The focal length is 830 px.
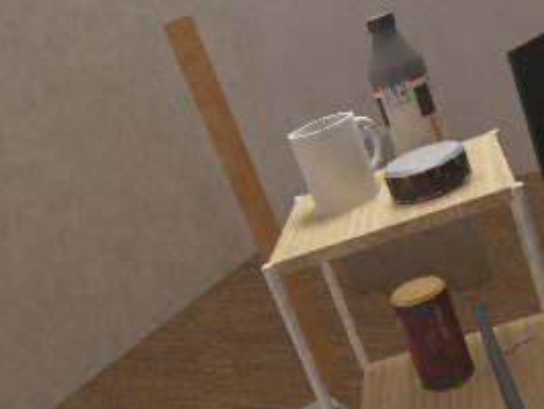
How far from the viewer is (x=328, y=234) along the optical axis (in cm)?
82.3

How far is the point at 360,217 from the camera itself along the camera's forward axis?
0.833 metres

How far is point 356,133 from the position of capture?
2.881 feet

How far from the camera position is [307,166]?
879 mm

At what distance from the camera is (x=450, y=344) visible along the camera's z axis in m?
0.908

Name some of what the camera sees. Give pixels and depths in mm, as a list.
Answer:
- mug [338,162]: 865 mm
- can [428,172]: 786 mm
